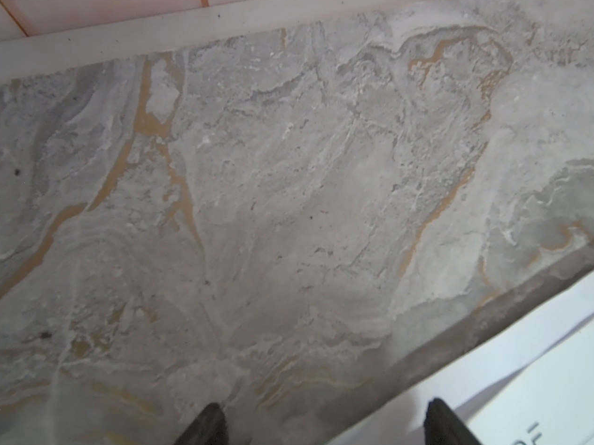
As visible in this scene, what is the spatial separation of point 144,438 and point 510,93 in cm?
18.8

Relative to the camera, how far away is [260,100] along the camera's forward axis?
0.420 ft

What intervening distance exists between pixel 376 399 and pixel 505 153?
0.108m

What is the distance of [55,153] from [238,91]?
0.067 m

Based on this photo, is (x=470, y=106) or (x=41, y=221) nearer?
(x=41, y=221)

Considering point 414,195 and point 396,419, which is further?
point 414,195

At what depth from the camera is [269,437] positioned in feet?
0.322

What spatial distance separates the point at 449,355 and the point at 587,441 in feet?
0.170

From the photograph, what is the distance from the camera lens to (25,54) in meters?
0.148

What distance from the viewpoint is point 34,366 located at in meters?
0.101

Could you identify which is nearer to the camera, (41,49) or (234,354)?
(234,354)

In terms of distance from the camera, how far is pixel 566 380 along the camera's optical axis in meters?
0.101

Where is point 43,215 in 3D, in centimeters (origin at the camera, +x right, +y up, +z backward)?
(-8.3, 0.2, -11.2)

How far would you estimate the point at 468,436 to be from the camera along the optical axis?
0.231ft

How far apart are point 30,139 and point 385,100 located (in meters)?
0.131

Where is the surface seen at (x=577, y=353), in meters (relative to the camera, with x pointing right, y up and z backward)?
(0.102, -0.045, -0.103)

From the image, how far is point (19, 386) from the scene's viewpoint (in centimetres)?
9.9

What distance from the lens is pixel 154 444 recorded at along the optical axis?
96 millimetres

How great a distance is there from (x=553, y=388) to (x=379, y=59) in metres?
0.136

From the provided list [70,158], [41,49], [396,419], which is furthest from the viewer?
[41,49]

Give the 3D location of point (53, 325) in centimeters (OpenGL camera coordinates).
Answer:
(-7.5, -3.0, -10.4)

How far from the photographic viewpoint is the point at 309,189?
12.0cm

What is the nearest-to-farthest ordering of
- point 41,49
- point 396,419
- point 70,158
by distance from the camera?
point 396,419 < point 70,158 < point 41,49
